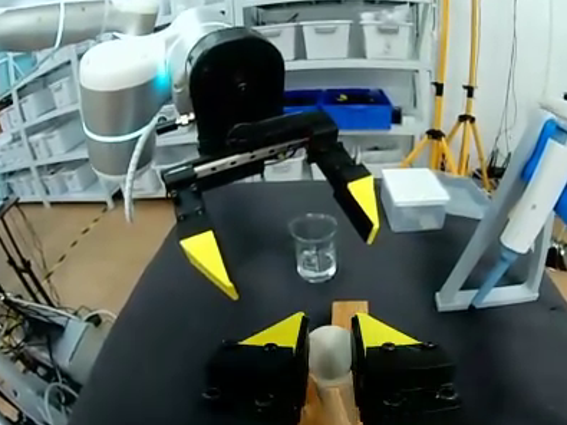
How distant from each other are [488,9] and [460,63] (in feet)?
1.81

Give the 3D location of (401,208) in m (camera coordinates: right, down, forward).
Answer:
(0.197, -0.006, 0.484)

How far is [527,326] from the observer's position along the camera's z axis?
0.28m

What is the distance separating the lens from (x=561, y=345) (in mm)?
240

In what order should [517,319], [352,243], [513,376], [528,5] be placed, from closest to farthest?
[513,376] → [517,319] → [352,243] → [528,5]

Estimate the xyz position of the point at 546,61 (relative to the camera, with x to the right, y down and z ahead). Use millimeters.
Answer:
(2136, -1298, 1572)

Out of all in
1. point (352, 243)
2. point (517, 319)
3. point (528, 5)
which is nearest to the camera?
point (517, 319)

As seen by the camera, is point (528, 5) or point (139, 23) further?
point (528, 5)

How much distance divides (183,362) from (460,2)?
8.275ft

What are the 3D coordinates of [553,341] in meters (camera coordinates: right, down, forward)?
(0.344, 0.176, 0.251)

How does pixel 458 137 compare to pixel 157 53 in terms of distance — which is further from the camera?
pixel 458 137

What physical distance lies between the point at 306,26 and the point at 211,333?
1.65 m

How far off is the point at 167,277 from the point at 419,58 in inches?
82.15

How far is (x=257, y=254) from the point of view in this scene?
1.669 ft

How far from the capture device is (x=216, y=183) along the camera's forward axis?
22.1cm

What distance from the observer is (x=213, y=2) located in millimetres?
1652

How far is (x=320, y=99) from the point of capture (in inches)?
75.67

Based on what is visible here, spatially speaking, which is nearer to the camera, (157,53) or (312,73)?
(157,53)

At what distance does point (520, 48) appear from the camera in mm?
1600

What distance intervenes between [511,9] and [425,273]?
247.9 cm

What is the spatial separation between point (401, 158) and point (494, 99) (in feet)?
3.23

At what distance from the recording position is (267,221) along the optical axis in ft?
1.94

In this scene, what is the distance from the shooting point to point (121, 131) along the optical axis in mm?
306
